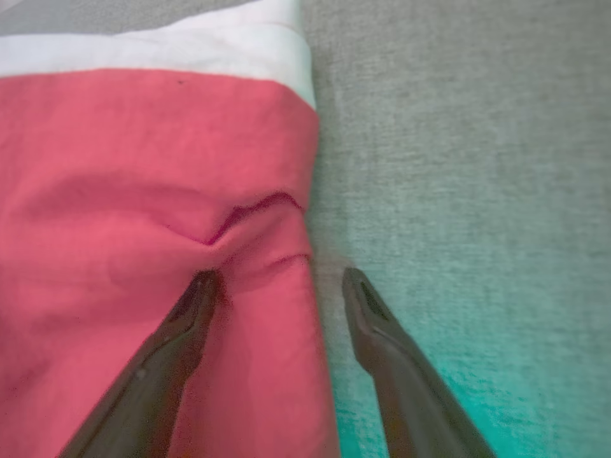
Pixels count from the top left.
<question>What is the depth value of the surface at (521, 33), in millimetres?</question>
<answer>Roughly 96 mm.</answer>
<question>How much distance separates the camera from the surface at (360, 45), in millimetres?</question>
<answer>Roughly 106 mm.</answer>
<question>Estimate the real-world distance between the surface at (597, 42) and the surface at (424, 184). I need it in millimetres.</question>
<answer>Roughly 59 mm.</answer>
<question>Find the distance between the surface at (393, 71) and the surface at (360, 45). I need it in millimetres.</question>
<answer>Roughly 15 mm.</answer>
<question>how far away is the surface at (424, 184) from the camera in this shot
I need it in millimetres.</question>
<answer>Roughly 91 mm.</answer>
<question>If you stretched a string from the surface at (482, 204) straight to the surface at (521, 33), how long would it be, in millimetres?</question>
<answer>Roughly 52 mm.</answer>
